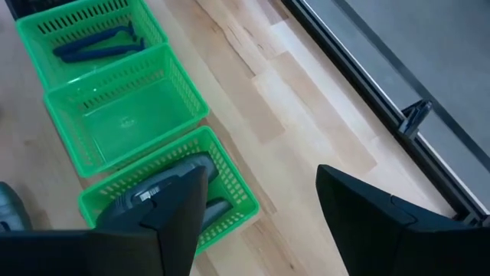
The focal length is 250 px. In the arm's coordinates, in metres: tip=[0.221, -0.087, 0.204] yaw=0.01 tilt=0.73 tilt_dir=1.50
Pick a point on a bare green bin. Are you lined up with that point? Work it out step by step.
Bare green bin: at (122, 115)
Where the gripper would land, going straight down: (241, 213)
Offset right in the image ≈ -0.157 m
Offset up in the image ≈ 0.124 m
Image right, in the arm's axes = (cos(yaw), sin(yaw)) = (cos(0.01), sin(0.01)) = (1.000, 0.010)
Image up, in the arm's axes = (-sin(yaw), cos(yaw)) = (-0.010, 1.000)
Move = offset right × image right + offset up × image up = -0.157 × (1.000, 0.010) + 0.124 × (-0.010, 1.000) = (-0.158, 0.122) m
Target = tip + move = (0.221, -0.087) + (-0.158, 0.122) = (0.063, 0.035) m
Distance to move = √((-0.158)² + 0.122²) = 0.200 m
Lined up (within 0.02 m)? 0.200 ≥ 0.02, so no
